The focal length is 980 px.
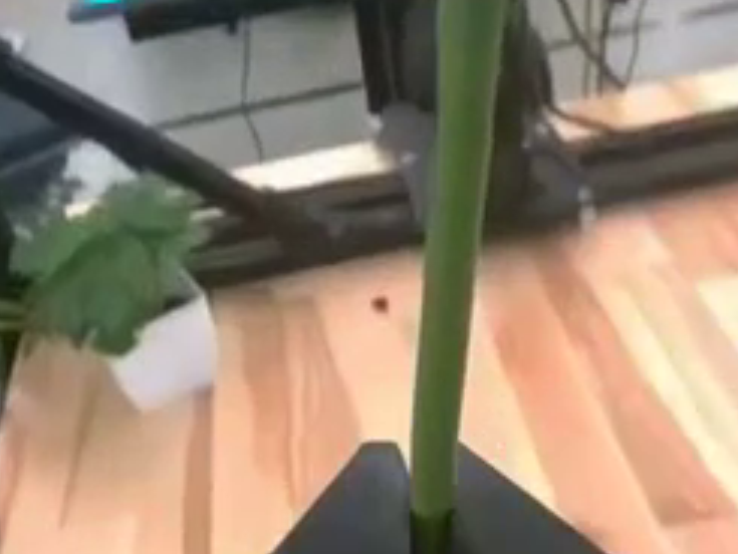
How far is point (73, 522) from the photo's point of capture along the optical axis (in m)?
0.536

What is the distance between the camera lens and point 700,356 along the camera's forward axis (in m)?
0.572

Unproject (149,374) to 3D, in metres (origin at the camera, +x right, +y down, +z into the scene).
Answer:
(-0.133, 0.059, 0.584)

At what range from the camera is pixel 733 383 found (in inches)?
21.62

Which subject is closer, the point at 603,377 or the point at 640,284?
the point at 603,377

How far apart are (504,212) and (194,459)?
0.933ft

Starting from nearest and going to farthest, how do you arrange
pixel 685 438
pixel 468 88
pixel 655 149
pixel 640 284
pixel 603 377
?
pixel 468 88, pixel 685 438, pixel 603 377, pixel 640 284, pixel 655 149

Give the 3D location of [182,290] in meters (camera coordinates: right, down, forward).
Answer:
(-0.113, 0.008, 0.585)

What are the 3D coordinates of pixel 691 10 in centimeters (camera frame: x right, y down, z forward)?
(101.2, -83.9, 317.0)

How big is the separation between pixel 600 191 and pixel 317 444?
0.970 ft

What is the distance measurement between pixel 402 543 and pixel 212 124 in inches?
116.77

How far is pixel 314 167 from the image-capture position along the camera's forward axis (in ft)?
2.737

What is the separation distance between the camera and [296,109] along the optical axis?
3017mm

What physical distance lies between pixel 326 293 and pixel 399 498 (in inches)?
23.49

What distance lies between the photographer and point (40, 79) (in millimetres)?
615

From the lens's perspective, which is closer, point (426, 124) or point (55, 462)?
point (55, 462)

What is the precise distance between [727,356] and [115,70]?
122.09 inches

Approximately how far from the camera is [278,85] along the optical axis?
3186 mm

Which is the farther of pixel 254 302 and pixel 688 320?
pixel 254 302

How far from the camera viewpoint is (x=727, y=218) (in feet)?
2.243

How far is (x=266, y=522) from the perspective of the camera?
515mm

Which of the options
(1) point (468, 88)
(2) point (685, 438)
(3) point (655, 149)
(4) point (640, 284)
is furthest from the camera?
(3) point (655, 149)

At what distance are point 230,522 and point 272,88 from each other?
2755mm
